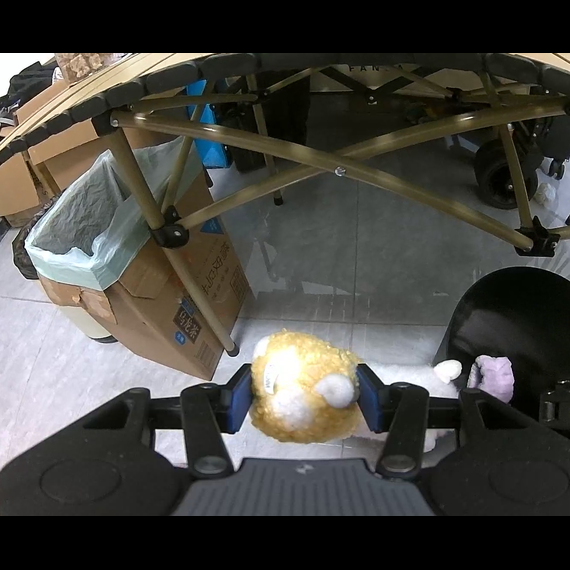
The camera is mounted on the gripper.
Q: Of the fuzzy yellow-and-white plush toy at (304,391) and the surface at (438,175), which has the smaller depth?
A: the fuzzy yellow-and-white plush toy at (304,391)
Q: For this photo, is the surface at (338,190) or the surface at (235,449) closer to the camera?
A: the surface at (235,449)
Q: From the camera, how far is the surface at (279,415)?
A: about 12.2 cm
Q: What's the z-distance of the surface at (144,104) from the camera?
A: about 23.1 cm
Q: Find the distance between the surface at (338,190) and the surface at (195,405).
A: about 80.9 cm
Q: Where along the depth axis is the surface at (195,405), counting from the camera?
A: about 8.8 cm
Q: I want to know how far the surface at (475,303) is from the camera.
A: about 29.6 cm
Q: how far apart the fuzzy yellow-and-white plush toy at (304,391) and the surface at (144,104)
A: about 26.4 cm
